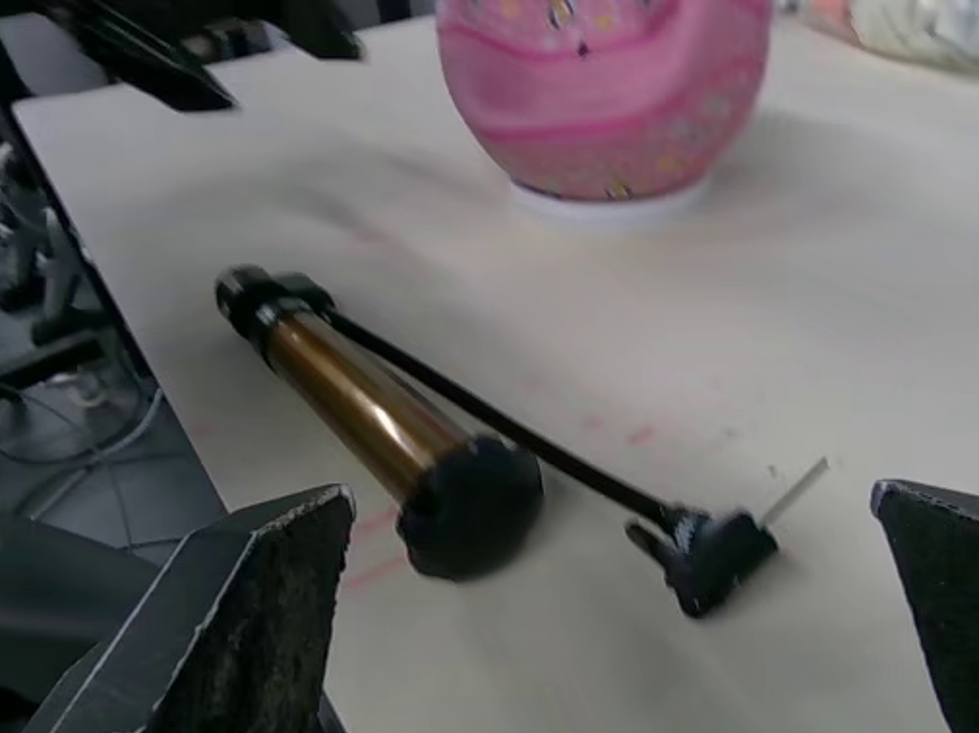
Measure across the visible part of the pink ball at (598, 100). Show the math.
Physical size ≈ 14.7 cm
Edge pixels: (455, 100), (753, 100)
Apparent size = 753 - 455 = 298 px
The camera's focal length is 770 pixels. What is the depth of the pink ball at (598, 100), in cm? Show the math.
Distance from the camera = focal length × physical size / apparent size = 770 × 14.7 / 298 = 38.0 cm
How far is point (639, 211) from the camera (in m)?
0.40
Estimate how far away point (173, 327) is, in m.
0.35
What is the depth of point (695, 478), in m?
0.25
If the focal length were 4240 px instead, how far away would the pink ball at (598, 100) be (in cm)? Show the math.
Distance from the camera = focal length × physical size / apparent size = 4240 × 14.7 / 298 = 209.2 cm
